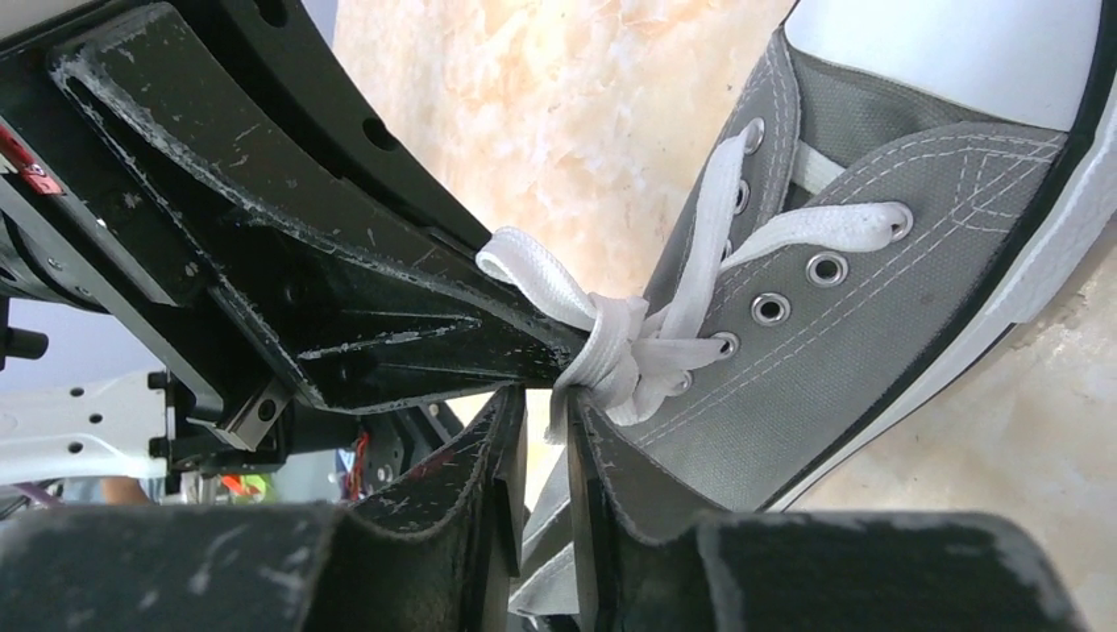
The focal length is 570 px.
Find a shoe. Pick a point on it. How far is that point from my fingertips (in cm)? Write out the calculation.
Where the fingertips would meet: at (543, 398), depth ≈ 14.9 cm
Shoe: at (897, 211), depth ≈ 12.1 cm
Ahead = object depth − fingertip depth = 12.1 − 14.9 = -2.8 cm
Right of the fingertips ≈ 7.6 cm
Down from the fingertips ≈ -4.4 cm
Total distance = √(ahead² + right² + down²) = √((-2.8)² + 7.6² + (-4.4)²) = 9.2 cm
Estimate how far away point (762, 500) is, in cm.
16.7
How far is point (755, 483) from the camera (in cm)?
16.4
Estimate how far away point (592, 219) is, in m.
0.268
